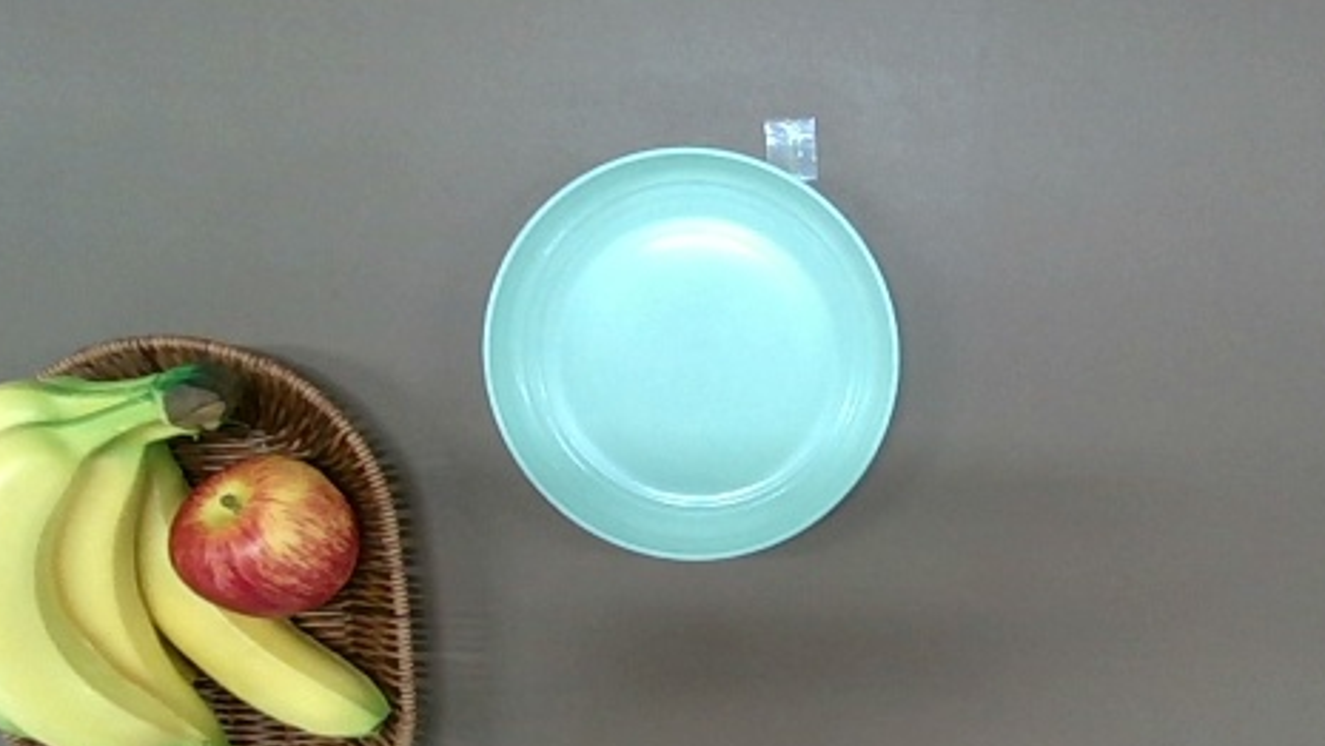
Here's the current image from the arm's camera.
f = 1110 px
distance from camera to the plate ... 54.9 cm
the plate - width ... 19.9 cm
